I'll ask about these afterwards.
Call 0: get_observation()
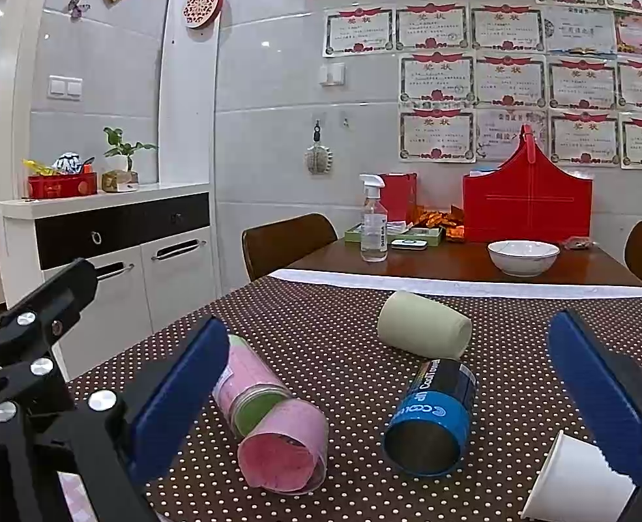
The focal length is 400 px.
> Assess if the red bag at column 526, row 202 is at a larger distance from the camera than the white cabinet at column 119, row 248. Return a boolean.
False
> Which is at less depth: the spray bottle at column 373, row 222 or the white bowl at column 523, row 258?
The white bowl.
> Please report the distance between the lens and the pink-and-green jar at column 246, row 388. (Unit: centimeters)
34.8 centimetres.
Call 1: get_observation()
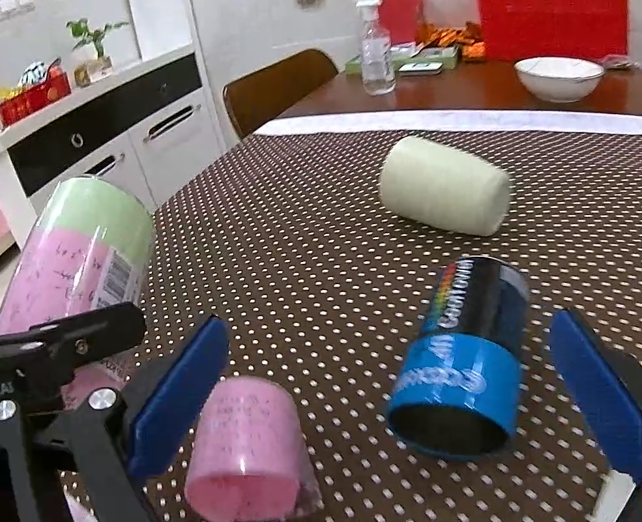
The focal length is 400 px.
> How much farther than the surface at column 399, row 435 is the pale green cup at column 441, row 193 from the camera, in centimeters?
12.2 centimetres.
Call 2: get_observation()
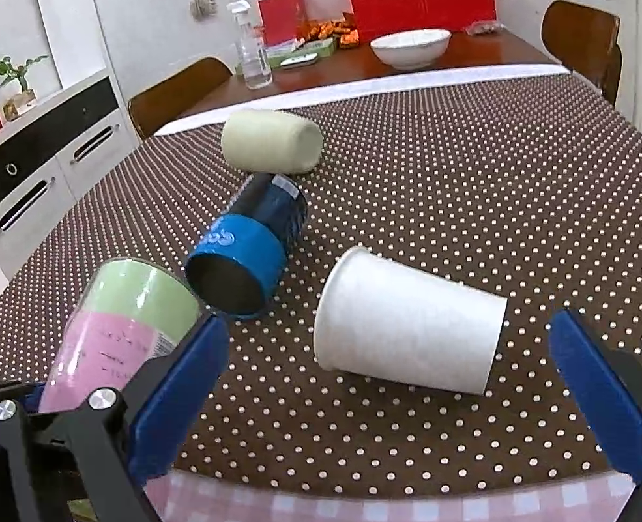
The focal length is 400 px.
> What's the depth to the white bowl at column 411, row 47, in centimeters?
67.9 centimetres.
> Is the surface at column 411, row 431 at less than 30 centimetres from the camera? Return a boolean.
True
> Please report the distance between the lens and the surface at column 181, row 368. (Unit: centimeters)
9.2 centimetres.
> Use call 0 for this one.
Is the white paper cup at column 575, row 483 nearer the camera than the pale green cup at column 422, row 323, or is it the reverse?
The white paper cup.
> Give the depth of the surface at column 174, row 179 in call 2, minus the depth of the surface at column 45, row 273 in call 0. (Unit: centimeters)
-45.2 centimetres.
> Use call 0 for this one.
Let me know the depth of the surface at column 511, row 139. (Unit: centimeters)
124.9 centimetres.
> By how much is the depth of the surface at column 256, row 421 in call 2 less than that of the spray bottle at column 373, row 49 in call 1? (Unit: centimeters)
50.6 centimetres.
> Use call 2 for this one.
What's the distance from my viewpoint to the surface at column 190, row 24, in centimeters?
126.8 centimetres.
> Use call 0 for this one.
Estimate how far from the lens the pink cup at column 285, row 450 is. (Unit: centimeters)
30.5 centimetres.
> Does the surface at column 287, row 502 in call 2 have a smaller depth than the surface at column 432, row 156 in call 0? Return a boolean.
True
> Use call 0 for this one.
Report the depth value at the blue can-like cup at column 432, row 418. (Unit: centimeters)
29.0 centimetres.
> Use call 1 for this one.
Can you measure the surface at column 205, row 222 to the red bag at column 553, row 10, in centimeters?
94.1 centimetres.
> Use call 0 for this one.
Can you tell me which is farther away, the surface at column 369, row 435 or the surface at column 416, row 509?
The surface at column 369, row 435.
